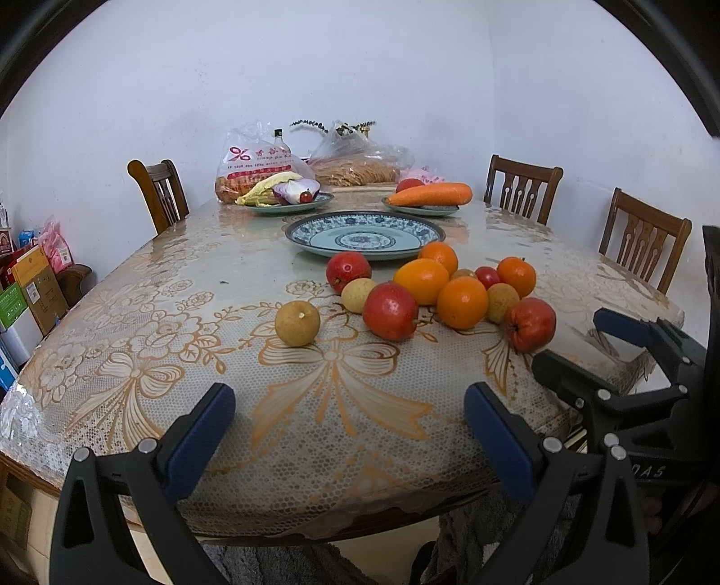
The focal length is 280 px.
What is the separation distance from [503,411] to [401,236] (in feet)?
0.875

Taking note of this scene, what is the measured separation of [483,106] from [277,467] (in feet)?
6.146

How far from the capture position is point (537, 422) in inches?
3.85

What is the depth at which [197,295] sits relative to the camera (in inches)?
8.11

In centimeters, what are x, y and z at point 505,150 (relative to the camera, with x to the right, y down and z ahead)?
(93.1, -93.1, 123.5)

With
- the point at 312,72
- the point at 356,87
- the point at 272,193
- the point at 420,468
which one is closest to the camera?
the point at 420,468

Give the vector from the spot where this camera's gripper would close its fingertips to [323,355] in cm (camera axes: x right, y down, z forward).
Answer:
(-1.3, -0.9, 1.4)

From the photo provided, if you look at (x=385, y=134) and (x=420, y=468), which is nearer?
(x=420, y=468)

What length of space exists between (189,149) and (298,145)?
0.533 metres

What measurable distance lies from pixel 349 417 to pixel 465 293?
9.4cm

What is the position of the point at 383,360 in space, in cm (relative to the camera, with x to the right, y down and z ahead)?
(1.8, 2.8, 14.2)

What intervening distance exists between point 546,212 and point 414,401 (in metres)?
1.201

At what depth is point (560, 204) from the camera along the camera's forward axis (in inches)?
38.54

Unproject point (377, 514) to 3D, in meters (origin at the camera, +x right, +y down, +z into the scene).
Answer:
(0.011, 0.074, 0.078)

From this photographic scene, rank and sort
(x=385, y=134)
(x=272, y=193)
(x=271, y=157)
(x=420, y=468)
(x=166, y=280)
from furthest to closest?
(x=385, y=134)
(x=271, y=157)
(x=272, y=193)
(x=166, y=280)
(x=420, y=468)

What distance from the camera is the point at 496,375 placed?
4.99 inches

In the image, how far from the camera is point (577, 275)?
25.0 cm

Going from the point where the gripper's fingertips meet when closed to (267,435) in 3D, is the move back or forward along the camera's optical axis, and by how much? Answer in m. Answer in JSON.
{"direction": "back", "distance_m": 0.030}

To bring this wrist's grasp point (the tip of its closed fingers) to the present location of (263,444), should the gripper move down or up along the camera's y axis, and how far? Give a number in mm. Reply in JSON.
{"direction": "down", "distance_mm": 20}

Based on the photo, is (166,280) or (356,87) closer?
(166,280)

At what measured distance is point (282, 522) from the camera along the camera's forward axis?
0.073 meters

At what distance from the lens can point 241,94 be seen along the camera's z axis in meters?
0.919

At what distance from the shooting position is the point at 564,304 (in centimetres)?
19.0

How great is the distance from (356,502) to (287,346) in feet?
0.310

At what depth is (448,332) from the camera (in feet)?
0.527

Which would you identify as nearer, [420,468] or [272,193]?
[420,468]

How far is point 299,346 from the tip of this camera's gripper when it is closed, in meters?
0.037
